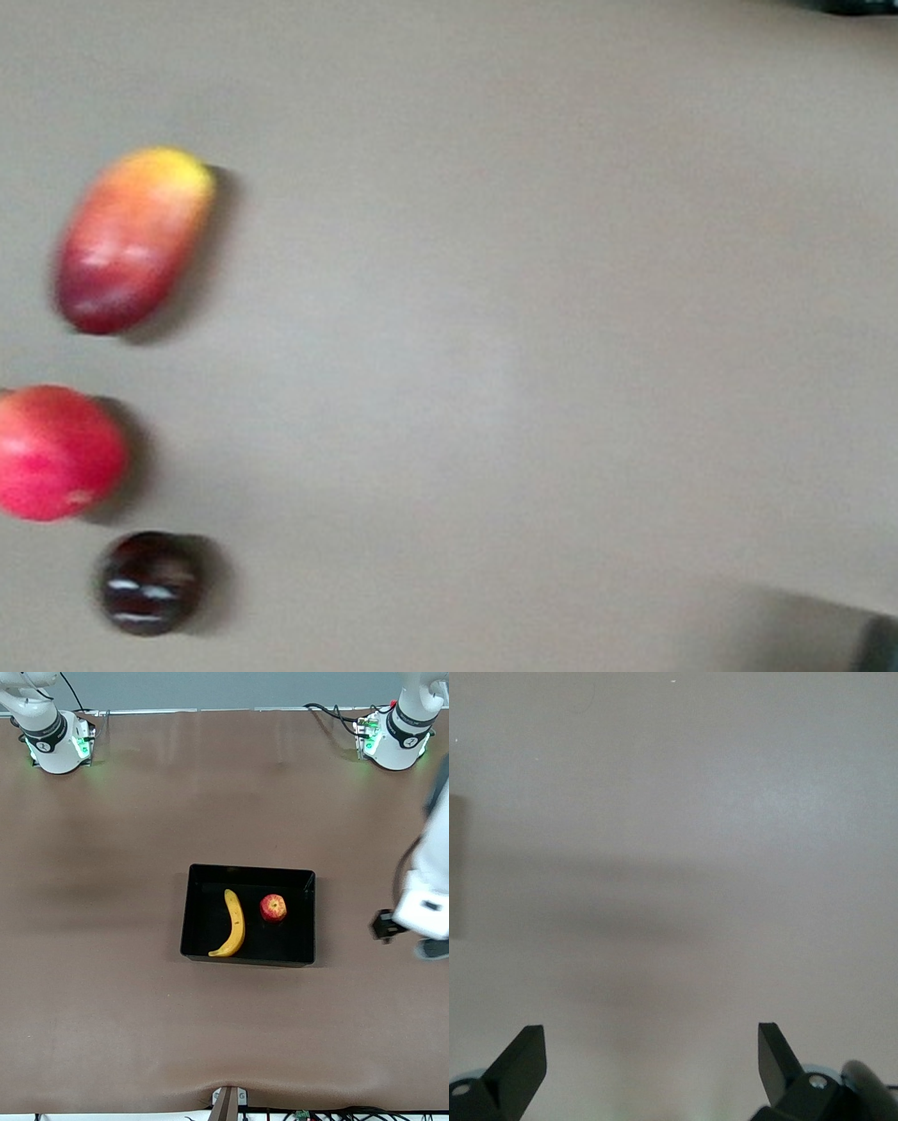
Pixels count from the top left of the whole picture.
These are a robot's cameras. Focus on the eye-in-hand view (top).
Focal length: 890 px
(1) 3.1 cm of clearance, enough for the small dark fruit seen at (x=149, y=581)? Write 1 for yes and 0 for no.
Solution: 0
